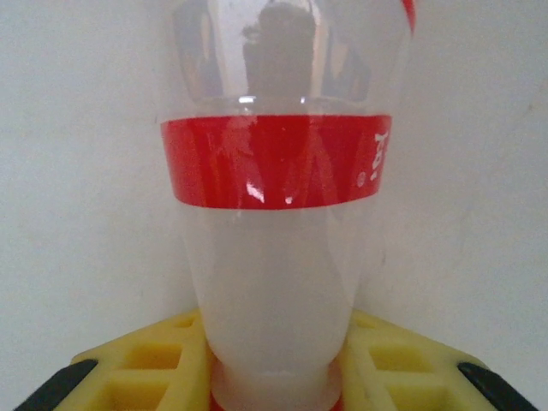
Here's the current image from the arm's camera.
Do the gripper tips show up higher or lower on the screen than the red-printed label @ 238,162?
lower

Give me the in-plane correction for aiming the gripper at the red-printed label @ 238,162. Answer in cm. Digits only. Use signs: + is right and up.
-0.7, 5.4

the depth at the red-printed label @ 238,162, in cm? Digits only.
5.5

